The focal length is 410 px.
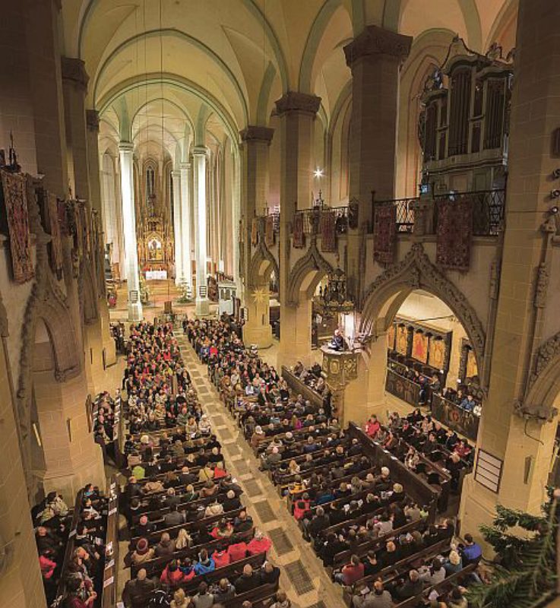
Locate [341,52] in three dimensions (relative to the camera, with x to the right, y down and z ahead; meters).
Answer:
(2.76, -11.25, 18.41)

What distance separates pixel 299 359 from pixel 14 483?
535 inches

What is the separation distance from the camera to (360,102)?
445 inches

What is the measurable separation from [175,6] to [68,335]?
14990mm

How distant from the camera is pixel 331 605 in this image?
696 cm

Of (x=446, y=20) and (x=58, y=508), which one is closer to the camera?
(x=58, y=508)

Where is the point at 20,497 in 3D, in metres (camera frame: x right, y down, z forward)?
(-2.67, 1.99, 4.23)

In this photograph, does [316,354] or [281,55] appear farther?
[316,354]

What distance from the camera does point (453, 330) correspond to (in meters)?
15.4

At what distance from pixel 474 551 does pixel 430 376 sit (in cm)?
935

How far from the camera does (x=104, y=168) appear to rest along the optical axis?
38.8 m

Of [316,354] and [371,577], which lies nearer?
[371,577]

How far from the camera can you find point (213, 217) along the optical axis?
36.4 meters

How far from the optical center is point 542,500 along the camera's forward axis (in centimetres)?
790

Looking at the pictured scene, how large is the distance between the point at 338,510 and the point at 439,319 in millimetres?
10064

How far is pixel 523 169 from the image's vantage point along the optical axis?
6.98 m

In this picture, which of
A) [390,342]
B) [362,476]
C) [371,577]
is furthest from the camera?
[390,342]

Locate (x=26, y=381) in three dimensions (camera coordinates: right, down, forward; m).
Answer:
(-3.76, 1.16, 6.11)

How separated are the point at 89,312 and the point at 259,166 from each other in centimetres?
1089

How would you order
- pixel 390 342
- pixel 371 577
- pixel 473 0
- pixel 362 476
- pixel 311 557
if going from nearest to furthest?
pixel 371 577 < pixel 311 557 < pixel 362 476 < pixel 473 0 < pixel 390 342

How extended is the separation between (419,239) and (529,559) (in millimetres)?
8674

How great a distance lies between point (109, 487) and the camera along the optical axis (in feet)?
32.5

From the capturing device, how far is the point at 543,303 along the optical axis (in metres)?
6.95
